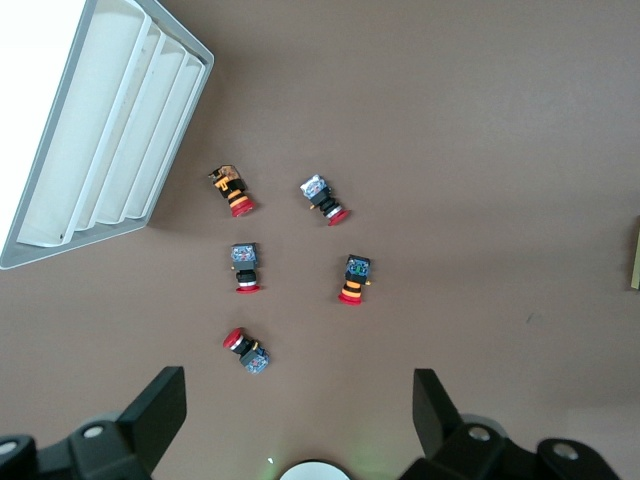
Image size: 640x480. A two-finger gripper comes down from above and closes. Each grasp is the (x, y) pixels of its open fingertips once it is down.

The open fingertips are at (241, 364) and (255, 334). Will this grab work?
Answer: Yes

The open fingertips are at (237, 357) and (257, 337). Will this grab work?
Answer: Yes

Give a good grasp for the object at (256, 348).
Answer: [[236, 358], [261, 337]]

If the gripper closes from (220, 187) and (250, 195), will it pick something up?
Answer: No

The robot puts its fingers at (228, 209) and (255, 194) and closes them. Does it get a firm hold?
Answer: Yes

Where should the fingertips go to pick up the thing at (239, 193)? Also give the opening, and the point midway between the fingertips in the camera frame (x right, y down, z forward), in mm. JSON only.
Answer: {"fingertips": [[219, 198], [248, 180]], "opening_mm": 53, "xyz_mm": [-139, -86, 605]}

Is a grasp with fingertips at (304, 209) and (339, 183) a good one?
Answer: Yes

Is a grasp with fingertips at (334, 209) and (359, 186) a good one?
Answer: No

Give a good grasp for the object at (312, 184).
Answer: [[311, 211], [337, 190]]

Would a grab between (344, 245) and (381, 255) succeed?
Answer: No

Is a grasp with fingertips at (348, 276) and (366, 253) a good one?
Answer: No

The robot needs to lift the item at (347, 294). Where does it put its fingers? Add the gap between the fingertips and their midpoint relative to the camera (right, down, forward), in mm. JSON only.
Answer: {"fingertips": [[337, 275], [373, 282]], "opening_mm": 60, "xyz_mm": [53, 56, 628]}

